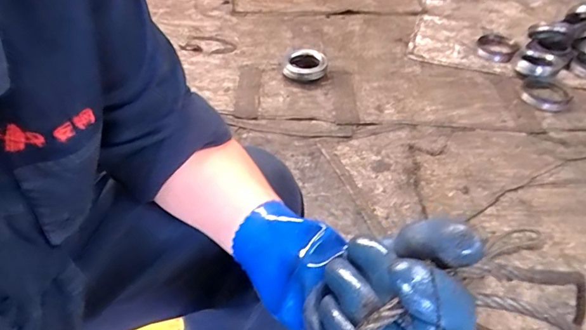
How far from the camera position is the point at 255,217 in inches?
13.76

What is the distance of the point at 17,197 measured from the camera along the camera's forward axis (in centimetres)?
27.5

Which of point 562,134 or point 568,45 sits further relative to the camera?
point 568,45

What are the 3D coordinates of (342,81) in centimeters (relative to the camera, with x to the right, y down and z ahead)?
(16.8, -28.6, 146.0)

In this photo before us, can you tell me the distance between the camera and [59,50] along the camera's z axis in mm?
255

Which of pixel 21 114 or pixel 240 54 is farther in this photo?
pixel 240 54

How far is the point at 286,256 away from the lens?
329 mm

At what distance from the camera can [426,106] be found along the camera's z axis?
1350mm

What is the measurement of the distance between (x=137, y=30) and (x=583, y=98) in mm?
1453

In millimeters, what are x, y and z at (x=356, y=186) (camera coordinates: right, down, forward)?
(162, 56, 1082)

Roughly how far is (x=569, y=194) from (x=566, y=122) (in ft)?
1.036

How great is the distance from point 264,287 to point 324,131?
949mm

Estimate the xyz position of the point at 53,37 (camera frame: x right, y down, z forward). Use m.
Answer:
(-0.141, -0.075, 0.251)

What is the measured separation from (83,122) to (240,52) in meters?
1.346

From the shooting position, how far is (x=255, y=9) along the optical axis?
1.876 m

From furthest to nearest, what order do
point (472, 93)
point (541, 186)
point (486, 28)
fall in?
point (486, 28) > point (472, 93) > point (541, 186)

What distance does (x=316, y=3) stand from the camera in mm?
1942

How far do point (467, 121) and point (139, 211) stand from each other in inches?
44.00

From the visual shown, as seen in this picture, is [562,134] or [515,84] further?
[515,84]

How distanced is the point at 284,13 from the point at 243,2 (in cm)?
20.0

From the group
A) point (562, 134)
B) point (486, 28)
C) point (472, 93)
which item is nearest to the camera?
point (562, 134)

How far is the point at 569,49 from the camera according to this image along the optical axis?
5.012 ft

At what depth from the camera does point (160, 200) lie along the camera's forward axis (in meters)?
0.398
